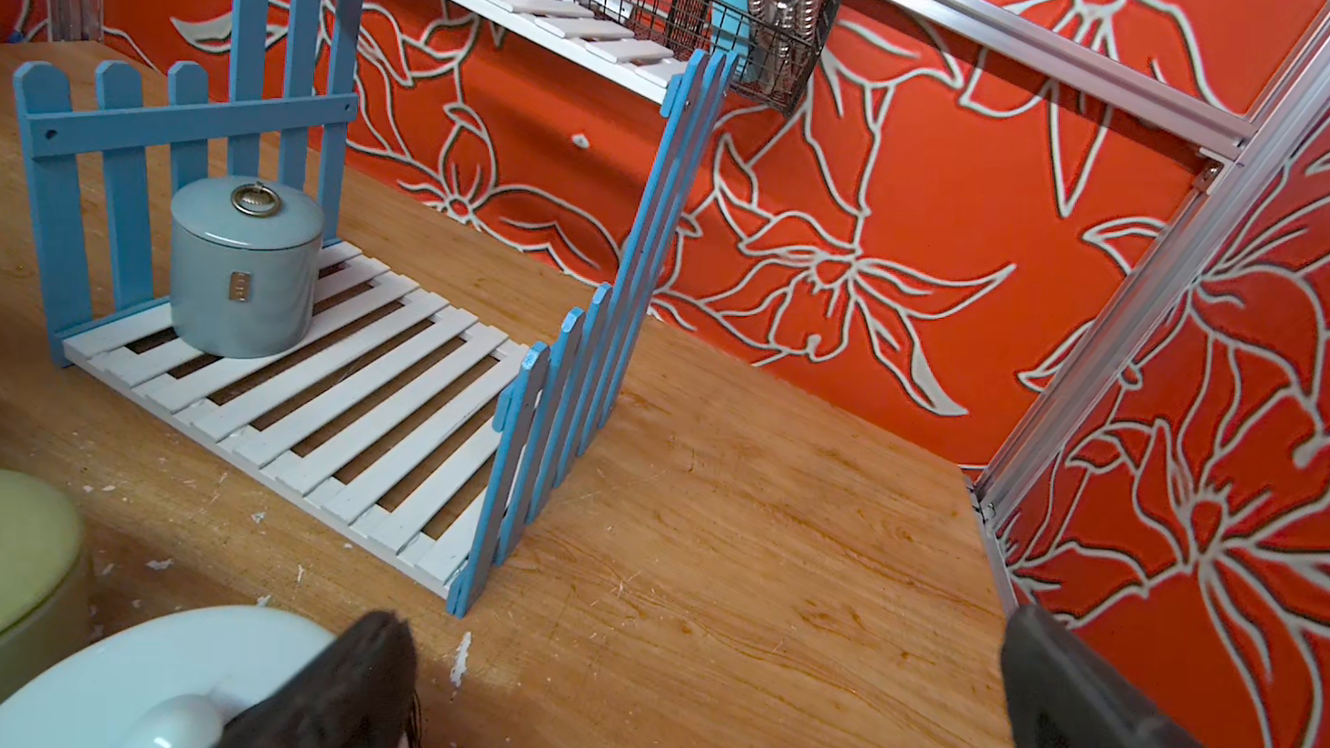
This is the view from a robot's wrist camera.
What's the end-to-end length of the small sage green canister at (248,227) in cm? 11.0cm.
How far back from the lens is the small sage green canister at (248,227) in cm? 37.3cm.
